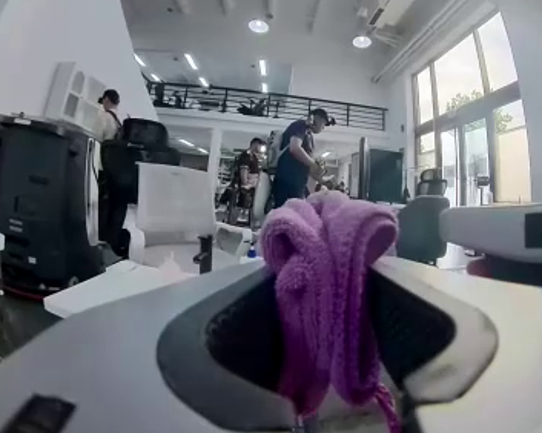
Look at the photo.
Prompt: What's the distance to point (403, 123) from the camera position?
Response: Roughly 5.10 m

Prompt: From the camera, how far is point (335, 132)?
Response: Roughly 5.78 m

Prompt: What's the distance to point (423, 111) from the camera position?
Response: Roughly 4.66 m

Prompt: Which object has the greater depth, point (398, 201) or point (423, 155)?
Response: Point (423, 155)

